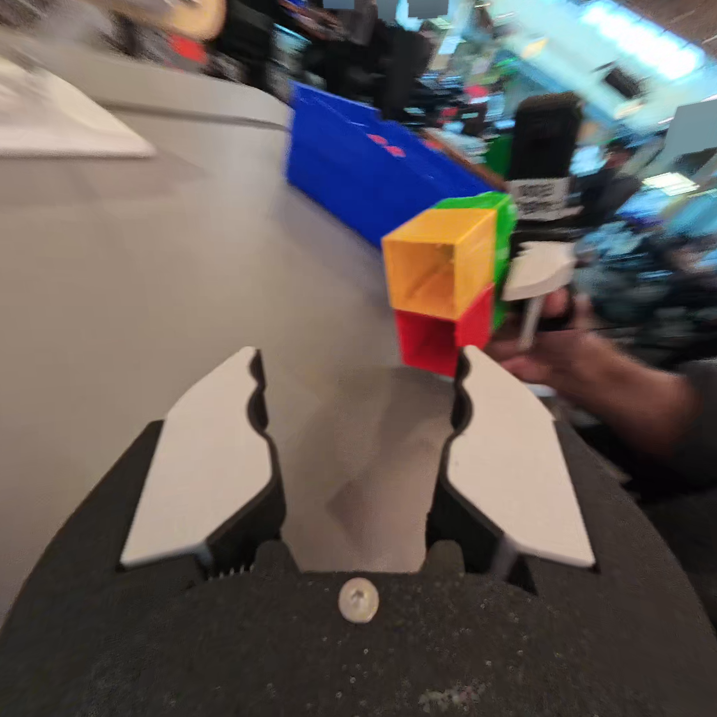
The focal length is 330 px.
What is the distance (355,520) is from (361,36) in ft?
12.078

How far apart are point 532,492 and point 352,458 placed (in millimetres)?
148

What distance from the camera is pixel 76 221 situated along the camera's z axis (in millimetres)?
247

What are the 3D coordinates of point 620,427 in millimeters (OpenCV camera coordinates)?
(277, 75, 343)

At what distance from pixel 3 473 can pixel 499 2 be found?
23.555 feet

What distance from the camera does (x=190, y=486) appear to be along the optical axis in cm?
7.0

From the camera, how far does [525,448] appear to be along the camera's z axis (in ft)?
0.255

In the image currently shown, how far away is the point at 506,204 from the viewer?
14.5cm

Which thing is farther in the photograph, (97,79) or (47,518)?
(97,79)

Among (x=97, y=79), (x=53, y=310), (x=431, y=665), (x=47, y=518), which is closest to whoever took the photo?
(x=431, y=665)

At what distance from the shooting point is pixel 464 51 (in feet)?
15.786

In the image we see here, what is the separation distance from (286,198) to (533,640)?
463 mm

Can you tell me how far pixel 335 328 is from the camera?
0.289 m

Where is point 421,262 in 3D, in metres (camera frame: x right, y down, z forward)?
(0.025, -0.038, 0.135)

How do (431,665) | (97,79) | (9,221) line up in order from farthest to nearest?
1. (97,79)
2. (9,221)
3. (431,665)

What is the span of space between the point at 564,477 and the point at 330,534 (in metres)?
0.133

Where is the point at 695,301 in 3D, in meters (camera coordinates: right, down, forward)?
(2.638, -0.435, 2.574)

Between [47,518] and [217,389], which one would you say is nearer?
[217,389]

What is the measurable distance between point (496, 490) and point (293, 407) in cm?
16.3

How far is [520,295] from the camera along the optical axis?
15.7 centimetres

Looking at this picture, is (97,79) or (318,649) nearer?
(318,649)

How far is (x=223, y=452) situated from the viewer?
78mm

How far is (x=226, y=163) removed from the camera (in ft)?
1.386
